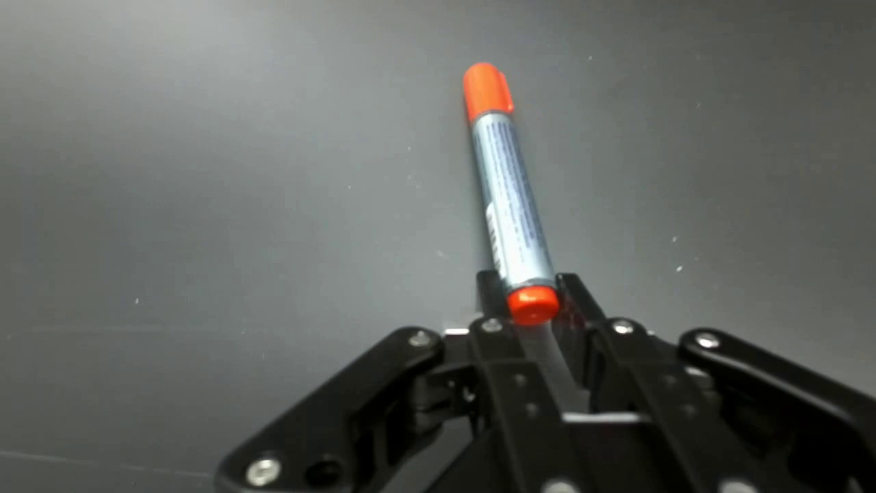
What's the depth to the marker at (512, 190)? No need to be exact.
Looks like 0.19 m.
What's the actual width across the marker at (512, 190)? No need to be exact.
It measures about 0.02 m.
